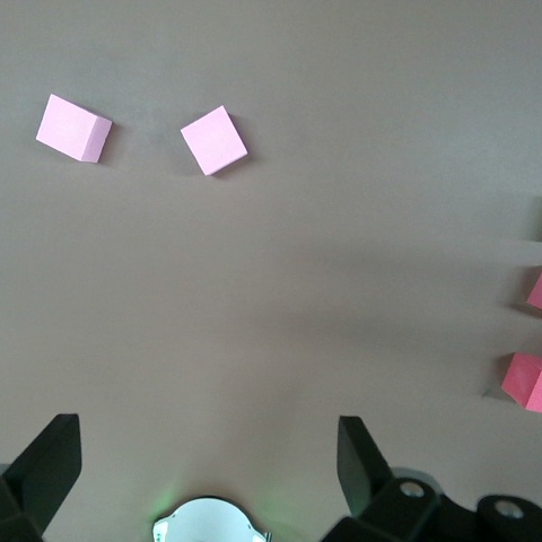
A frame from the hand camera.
For the small pink block at <72, 130>, the width is three inches.
